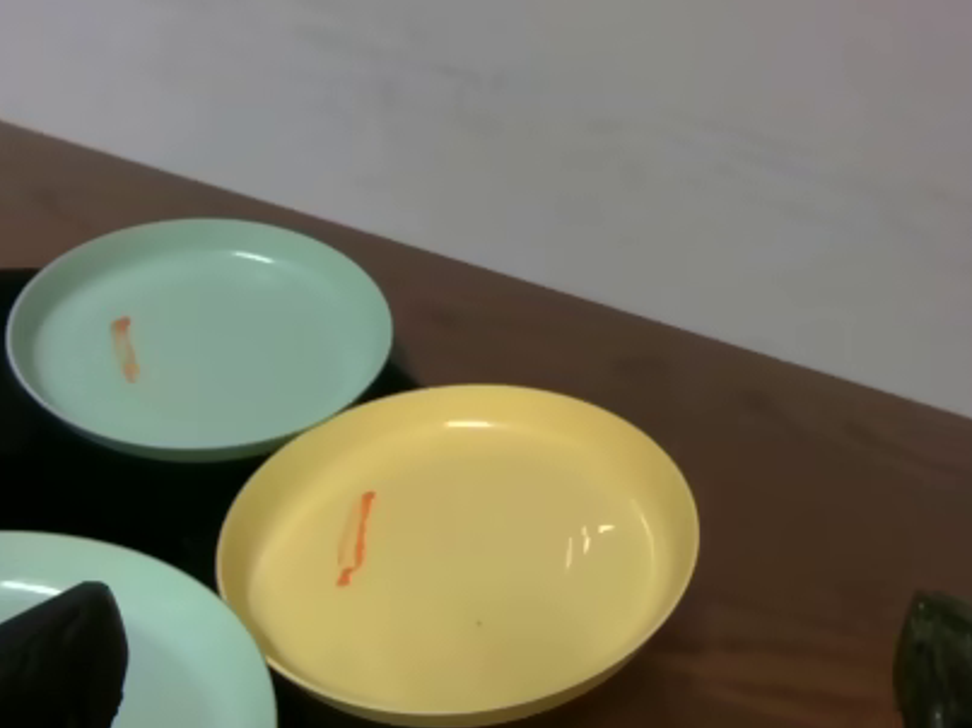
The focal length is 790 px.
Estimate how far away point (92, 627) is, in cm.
8.2
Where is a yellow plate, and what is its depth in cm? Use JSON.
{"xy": [461, 541], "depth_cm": 33.0}
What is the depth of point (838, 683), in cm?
33.0
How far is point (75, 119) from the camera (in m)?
0.64
